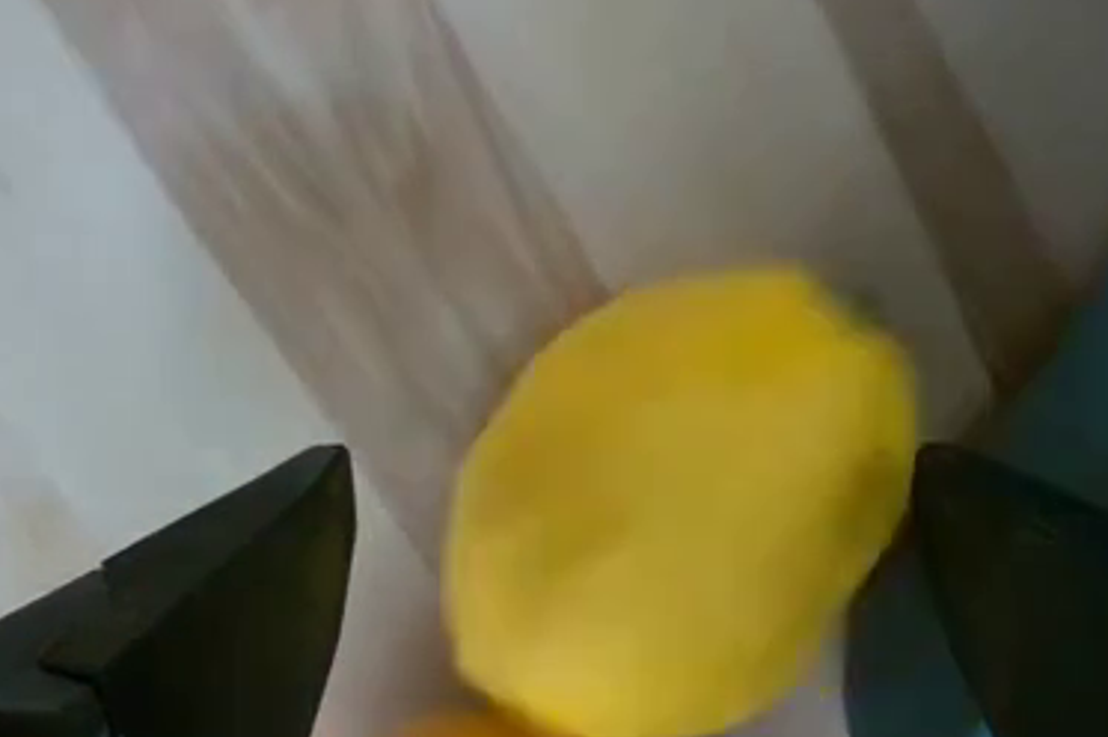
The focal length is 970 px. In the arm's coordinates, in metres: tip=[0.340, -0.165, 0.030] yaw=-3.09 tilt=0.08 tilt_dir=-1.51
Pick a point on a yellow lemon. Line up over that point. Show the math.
Yellow lemon: at (681, 506)
Spot straight below the gripper: (632, 498)
Gap right in the picture ≈ 0.005 m
Gap up in the picture ≈ 0.002 m
Picture right, in the arm's axes = (cos(yaw), sin(yaw)) = (cos(-3.09), sin(-3.09)) = (-0.999, -0.052)
Picture up, in the arm's axes = (-sin(yaw), cos(yaw)) = (0.052, -0.999)
Move = gap right * picture right + gap up * picture up = 0.005 * (-0.999, -0.052) + 0.002 * (0.052, -0.999) = (-0.005, -0.002) m
Target = tip + move = (0.340, -0.165) + (-0.005, -0.002) = (0.335, -0.167) m
Distance to move = sqrt((-0.005)^2 + (-0.002)^2) = 0.005 m
Lined up already (within 0.02 m)? 0.005 < 0.02, so yes
